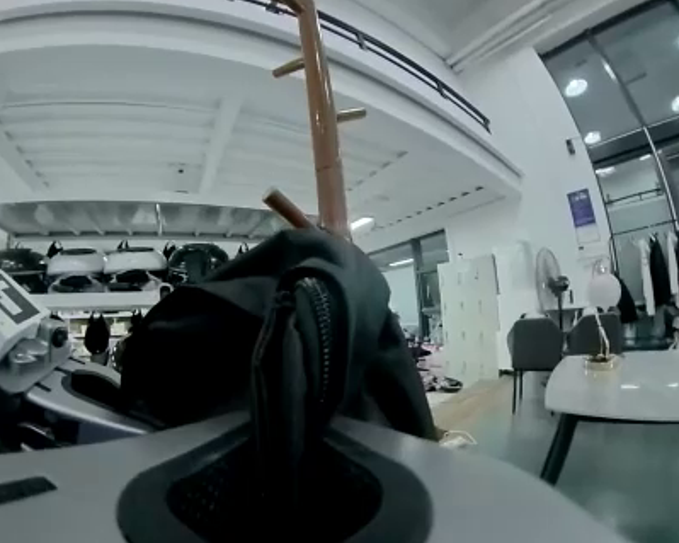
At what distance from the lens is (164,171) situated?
7.821 ft

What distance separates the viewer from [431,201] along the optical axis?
445.6cm

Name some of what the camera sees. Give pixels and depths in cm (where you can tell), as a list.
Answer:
- pole [324,92]: 29.0 cm
- pack [257,314]
- black strap [257,535]

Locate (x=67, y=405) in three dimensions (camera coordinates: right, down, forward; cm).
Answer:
(-17.1, 8.7, 9.6)

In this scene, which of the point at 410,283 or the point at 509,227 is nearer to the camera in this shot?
the point at 509,227

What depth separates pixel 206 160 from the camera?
2.226m

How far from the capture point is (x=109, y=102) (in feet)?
4.155

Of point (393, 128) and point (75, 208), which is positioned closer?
point (75, 208)

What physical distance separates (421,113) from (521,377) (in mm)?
2551

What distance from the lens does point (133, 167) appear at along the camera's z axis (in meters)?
2.138

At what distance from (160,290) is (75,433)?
927mm

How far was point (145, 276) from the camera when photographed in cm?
86.2

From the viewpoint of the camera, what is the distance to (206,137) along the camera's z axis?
6.699ft

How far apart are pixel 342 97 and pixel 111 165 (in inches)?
96.57

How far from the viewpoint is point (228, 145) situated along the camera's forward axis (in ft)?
7.404

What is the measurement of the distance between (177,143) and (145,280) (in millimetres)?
1872

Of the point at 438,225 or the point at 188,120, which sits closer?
the point at 188,120

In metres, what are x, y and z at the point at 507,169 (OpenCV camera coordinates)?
(2.369, -1.406, 3.253)
